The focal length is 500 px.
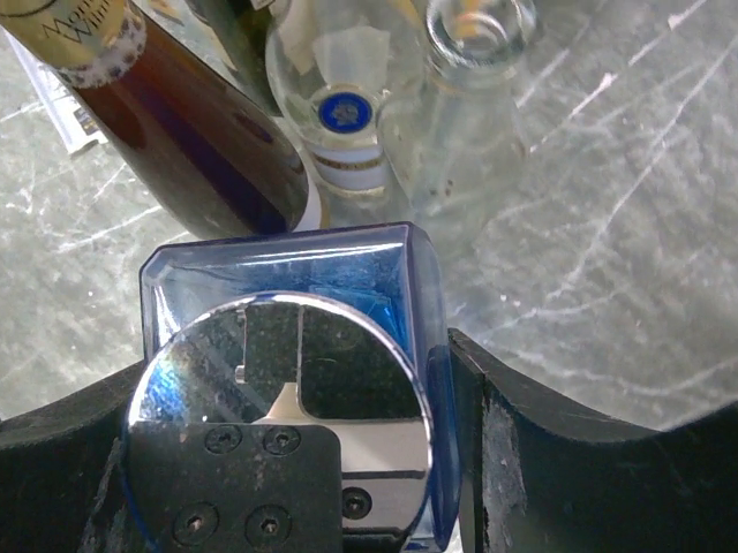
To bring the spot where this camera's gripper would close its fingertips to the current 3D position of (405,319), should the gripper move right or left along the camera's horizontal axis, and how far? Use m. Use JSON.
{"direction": "right", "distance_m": 0.018}

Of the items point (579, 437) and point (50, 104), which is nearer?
point (579, 437)

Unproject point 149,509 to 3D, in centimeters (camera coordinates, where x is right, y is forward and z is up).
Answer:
(-3.5, 7.7, -3.7)

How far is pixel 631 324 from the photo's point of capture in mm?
368

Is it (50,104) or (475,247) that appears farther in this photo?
(50,104)

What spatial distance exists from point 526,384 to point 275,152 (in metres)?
0.18

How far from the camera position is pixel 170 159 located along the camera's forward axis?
0.595ft

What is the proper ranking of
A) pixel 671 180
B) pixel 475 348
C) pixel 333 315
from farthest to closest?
pixel 671 180 > pixel 475 348 > pixel 333 315

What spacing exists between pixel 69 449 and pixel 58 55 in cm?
11.0

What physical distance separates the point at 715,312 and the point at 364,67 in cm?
30.9

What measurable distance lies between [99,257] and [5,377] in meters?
0.12

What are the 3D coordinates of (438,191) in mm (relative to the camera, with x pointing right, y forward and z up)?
(27, 196, 33)

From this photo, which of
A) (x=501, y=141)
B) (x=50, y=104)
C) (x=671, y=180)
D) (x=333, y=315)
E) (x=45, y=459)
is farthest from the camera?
(x=50, y=104)

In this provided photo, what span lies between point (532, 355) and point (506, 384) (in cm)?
29.1

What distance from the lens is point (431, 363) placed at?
0.378 feet

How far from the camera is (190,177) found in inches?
7.70

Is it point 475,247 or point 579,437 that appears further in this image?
point 475,247

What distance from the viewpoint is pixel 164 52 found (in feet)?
0.50

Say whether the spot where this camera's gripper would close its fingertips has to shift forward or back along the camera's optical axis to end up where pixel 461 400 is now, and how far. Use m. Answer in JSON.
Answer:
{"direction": "back", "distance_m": 0.034}

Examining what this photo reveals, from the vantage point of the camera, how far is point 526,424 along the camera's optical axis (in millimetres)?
74

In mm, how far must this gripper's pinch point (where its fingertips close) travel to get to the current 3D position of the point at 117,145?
108

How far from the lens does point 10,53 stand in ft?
1.41

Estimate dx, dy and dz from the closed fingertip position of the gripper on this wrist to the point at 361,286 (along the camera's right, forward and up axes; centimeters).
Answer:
(0.9, -3.4, 1.6)

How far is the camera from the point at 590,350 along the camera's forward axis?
0.37 metres

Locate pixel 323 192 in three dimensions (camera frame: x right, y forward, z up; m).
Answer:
(-0.036, 0.389, 0.065)

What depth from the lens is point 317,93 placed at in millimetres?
247

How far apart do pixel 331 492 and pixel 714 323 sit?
38.3 centimetres
